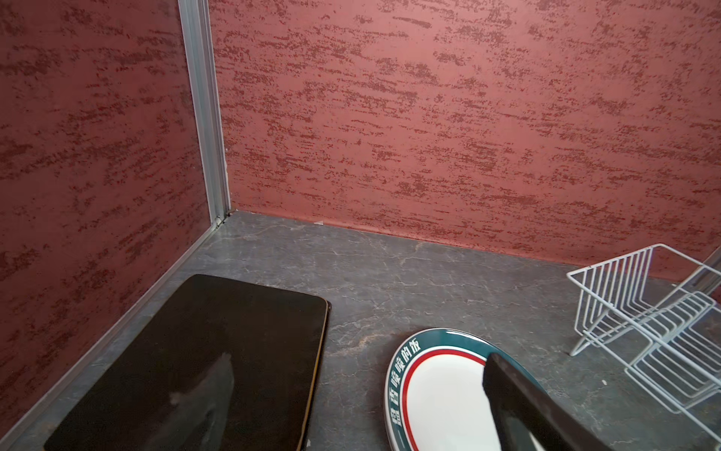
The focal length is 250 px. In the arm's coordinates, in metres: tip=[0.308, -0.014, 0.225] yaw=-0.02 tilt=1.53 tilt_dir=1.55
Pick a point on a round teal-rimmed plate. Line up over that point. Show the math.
Round teal-rimmed plate: at (436, 394)
Spot straight below the gripper: below the picture
Error right in the picture: about 0.128 m
Error up in the picture: about 0.116 m
Picture right, in the arm's axes = (cos(yaw), sin(yaw)) = (cos(-0.02), sin(-0.02)) = (1.000, -0.020)
Picture up, in the arm's axes = (-sin(yaw), cos(yaw)) = (0.020, 1.000)
Move = error right * picture right + error up * picture up = 0.128 * (1.000, -0.020) + 0.116 * (0.020, 1.000) = (0.130, 0.113) m
Target = tip + move = (0.308, -0.014) + (0.130, 0.113) = (0.438, 0.099) m
Length of the move = sqrt(0.130^2 + 0.113^2) = 0.172 m
Already lined up (within 0.02 m)? 0.172 >= 0.02, so no
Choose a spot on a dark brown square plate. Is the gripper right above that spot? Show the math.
Dark brown square plate: at (218, 343)
Spot straight below the gripper: below the picture
Error right in the picture: about -0.137 m
Error up in the picture: about 0.141 m
Picture right, in the arm's axes = (cos(yaw), sin(yaw)) = (cos(-0.02), sin(-0.02)) = (1.000, -0.020)
Picture up, in the arm's axes = (-sin(yaw), cos(yaw)) = (0.020, 1.000)
Move = error right * picture right + error up * picture up = -0.137 * (1.000, -0.020) + 0.141 * (0.020, 1.000) = (-0.134, 0.144) m
Target = tip + move = (0.308, -0.014) + (-0.134, 0.144) = (0.174, 0.130) m
Length of the move = sqrt((-0.134)^2 + 0.144^2) = 0.197 m
Lined up (within 0.02 m)? 0.197 >= 0.02, so no
